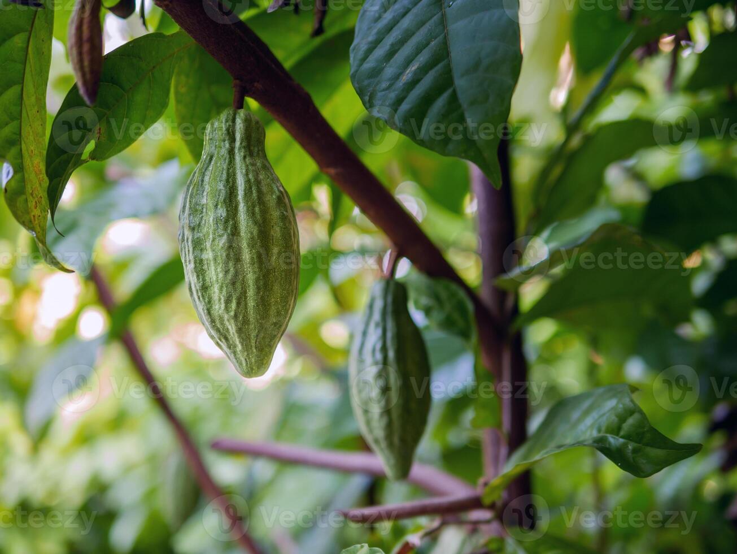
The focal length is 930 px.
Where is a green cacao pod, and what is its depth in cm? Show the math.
Location: (239, 243)
Opposite edges: (230, 108), (252, 376)
Span in the image = sqrt((252 - 230)^2 + (376 - 108)^2) = 269 px
Actual span: about 14.9 cm
Depth = focal length * actual span / span in the image = 930 * 14.9 / 269 = 51.5 cm
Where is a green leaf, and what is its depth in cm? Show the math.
Location: (600, 433)
Opposite edges: (510, 457), (700, 445)
Span in the image = sqrt((700 - 510)^2 + (457 - 445)^2) = 190 px
Actual span: about 11.9 cm
Depth = focal length * actual span / span in the image = 930 * 11.9 / 190 = 58.2 cm
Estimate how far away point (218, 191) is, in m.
0.522
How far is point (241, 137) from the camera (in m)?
0.533
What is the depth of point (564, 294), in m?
0.770
